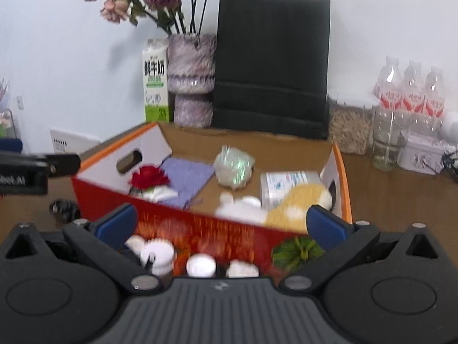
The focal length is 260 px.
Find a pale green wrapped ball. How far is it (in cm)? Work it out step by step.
Position in the image: (234, 165)
Endpoints: (214, 160), (251, 177)
Size in the image = sqrt((251 - 214)**2 + (177 - 160)**2) = 41 px
Actual size ~ 6.0 cm
Distance from the camera = focal length * actual size / size in the image = 260 * 6.0 / 41 = 38.0 cm
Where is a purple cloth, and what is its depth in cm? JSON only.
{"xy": [187, 172], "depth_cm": 44.1}
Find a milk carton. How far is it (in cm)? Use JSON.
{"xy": [155, 82], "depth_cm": 68.4}
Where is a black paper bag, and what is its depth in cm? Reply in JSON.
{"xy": [273, 67], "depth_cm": 53.7}
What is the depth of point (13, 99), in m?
1.282
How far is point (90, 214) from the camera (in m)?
0.313
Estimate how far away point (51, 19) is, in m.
0.914
